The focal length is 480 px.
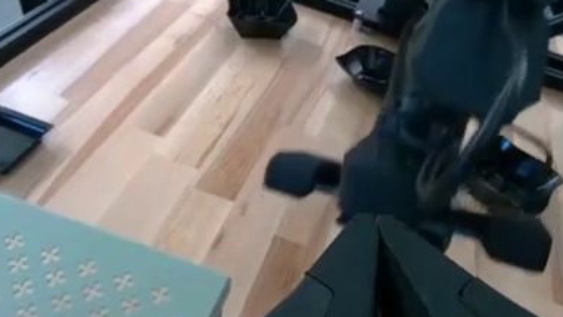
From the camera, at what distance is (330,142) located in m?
0.502

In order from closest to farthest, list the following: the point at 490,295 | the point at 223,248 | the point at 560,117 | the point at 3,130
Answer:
the point at 490,295
the point at 223,248
the point at 3,130
the point at 560,117

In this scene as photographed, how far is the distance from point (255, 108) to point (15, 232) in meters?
0.334

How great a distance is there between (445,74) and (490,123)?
32mm

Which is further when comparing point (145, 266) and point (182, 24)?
point (182, 24)

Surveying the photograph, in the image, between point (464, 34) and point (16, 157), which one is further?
point (16, 157)

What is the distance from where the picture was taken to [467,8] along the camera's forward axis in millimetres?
212

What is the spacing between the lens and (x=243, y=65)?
57.3 centimetres

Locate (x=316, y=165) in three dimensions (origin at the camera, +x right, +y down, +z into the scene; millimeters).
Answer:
(24, 5, 322)

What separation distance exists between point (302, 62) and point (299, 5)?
0.144 m

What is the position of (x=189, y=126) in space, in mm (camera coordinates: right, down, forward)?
(-90, -32, 489)

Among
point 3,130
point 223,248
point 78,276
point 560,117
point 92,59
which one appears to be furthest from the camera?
point 560,117

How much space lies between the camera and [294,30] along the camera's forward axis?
64.7 cm

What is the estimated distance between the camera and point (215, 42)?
1.965 feet

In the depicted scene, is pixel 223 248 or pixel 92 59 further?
pixel 92 59

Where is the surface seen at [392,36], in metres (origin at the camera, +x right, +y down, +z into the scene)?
(0.161, -0.176, 0.673)

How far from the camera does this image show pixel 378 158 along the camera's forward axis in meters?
0.260

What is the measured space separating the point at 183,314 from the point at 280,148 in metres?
0.304

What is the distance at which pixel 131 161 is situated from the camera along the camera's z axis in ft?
1.465

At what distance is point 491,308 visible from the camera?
0.204 ft

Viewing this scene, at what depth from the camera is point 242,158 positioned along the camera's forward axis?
1.538 feet

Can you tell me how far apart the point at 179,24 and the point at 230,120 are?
0.600 feet

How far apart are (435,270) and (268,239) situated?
339 mm
